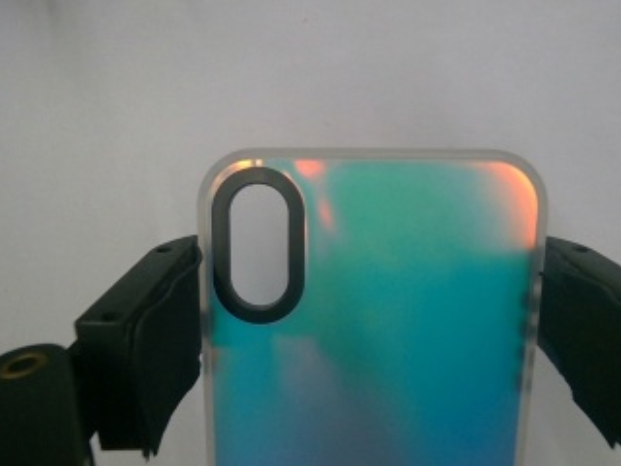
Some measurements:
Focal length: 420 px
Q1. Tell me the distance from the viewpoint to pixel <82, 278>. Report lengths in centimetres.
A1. Roughly 16.1 centimetres.

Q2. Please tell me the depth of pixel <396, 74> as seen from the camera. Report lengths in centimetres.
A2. That's 19.0 centimetres.

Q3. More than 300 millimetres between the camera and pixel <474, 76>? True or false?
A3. False

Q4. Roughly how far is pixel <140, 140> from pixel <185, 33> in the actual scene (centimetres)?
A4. Approximately 5.7 centimetres.

